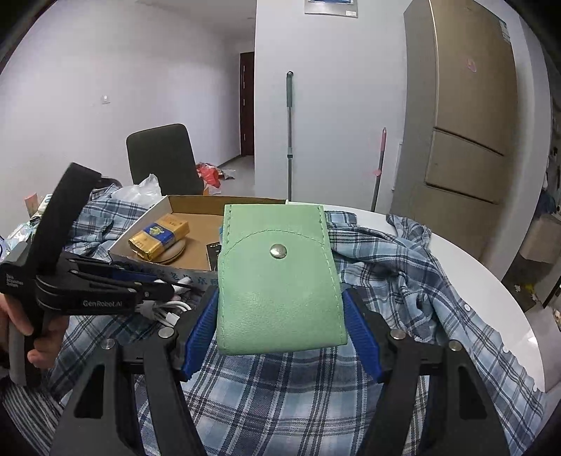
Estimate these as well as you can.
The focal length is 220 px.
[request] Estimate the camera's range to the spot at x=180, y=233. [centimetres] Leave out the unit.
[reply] 30
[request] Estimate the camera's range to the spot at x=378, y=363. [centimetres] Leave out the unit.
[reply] 6
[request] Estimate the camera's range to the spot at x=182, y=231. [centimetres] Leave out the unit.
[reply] 30
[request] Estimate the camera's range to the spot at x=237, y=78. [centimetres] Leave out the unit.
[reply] 319
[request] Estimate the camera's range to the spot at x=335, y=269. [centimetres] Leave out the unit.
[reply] 12
